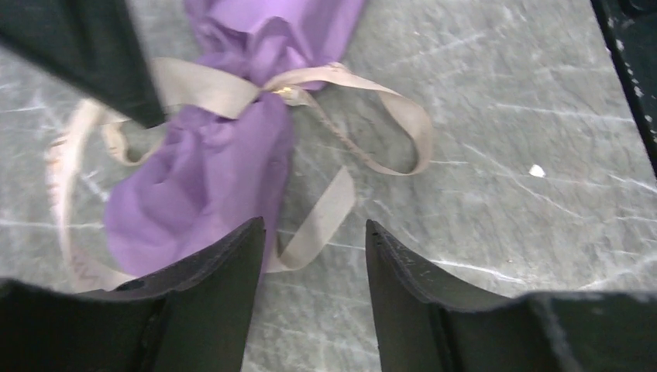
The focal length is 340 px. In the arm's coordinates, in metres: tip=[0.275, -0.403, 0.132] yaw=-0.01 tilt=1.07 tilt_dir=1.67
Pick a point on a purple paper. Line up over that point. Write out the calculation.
Purple paper: pixel (184, 221)
Going straight down, the gripper lands at: (351, 236)
Offset right in the image ~ -0.109 m
Offset up in the image ~ 0.009 m
Image right, in the arm's axes = (cos(yaw), sin(yaw)) = (cos(-0.01), sin(-0.01)) = (1.000, -0.010)
Image up, in the arm's axes = (-sin(yaw), cos(yaw)) = (0.010, 1.000)
Move = offset right * image right + offset up * image up = -0.109 * (1.000, -0.010) + 0.009 * (0.010, 1.000) = (-0.109, 0.010) m
Target = tip + move = (0.275, -0.403) + (-0.109, 0.010) = (0.166, -0.393) m
Length of the move = sqrt((-0.109)**2 + 0.010**2) = 0.109 m
Already lined up (within 0.02 m)? 0.109 >= 0.02, so no
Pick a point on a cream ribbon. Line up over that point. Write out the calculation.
Cream ribbon: pixel (192, 84)
Going straight down, the gripper lands at: (351, 236)
Offset right in the image ~ -0.078 m
Offset up in the image ~ 0.084 m
Image right, in the arm's axes = (cos(yaw), sin(yaw)) = (cos(-0.01), sin(-0.01)) = (1.000, -0.010)
Image up, in the arm's axes = (-sin(yaw), cos(yaw)) = (0.010, 1.000)
Move = offset right * image right + offset up * image up = -0.078 * (1.000, -0.010) + 0.084 * (0.010, 1.000) = (-0.077, 0.085) m
Target = tip + move = (0.275, -0.403) + (-0.077, 0.085) = (0.198, -0.318) m
Length of the move = sqrt((-0.077)**2 + 0.085**2) = 0.115 m
Already lined up (within 0.02 m)? 0.115 >= 0.02, so no
